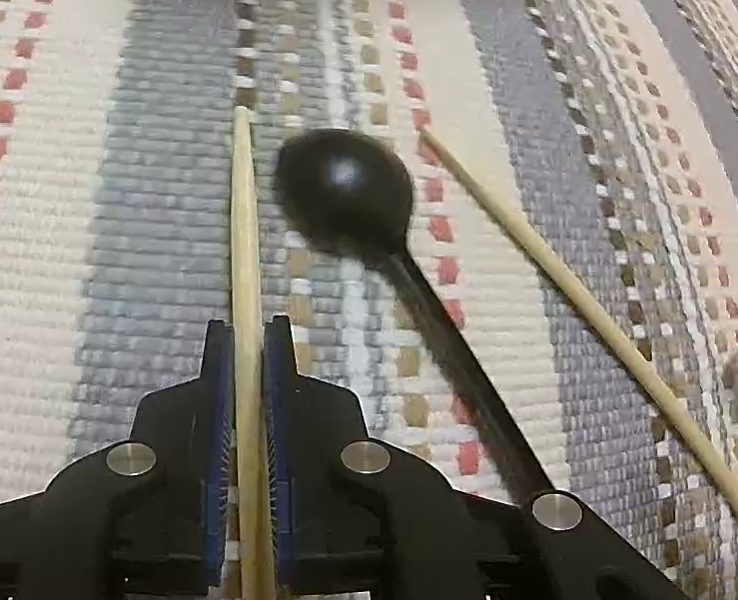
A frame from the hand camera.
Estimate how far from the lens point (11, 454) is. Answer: Approx. 11.5 cm.
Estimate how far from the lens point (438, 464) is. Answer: Approx. 14.8 cm.
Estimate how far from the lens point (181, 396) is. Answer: Approx. 9.9 cm.
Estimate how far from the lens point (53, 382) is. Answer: Approx. 12.4 cm.
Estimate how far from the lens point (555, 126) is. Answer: Approx. 21.3 cm.
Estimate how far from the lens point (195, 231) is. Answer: Approx. 15.1 cm.
